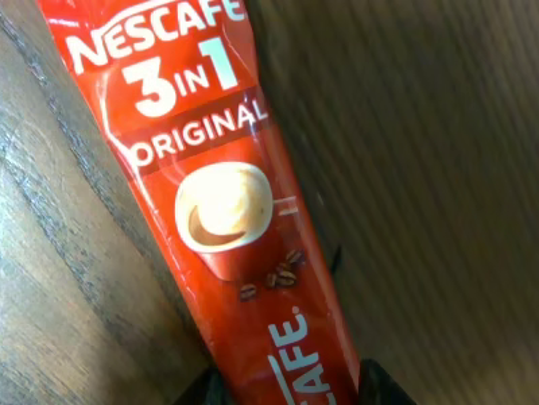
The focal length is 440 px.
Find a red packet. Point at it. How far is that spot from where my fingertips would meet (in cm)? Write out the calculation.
Where the fingertips would meet: at (278, 401), depth: about 9.5 cm
Red packet: at (158, 54), depth: about 6.8 cm
Ahead = object depth - fingertip depth = 6.8 - 9.5 = -2.7 cm
Right of the fingertips: about -1.9 cm
Down from the fingertips: about -6.4 cm
Total distance = sqrt(ahead^2 + right^2 + down^2) = sqrt((-2.7)^2 + (-1.9)^2 + (-6.4)^2) = 7.2 cm
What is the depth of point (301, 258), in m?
0.081
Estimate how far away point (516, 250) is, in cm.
11.8
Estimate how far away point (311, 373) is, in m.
0.086
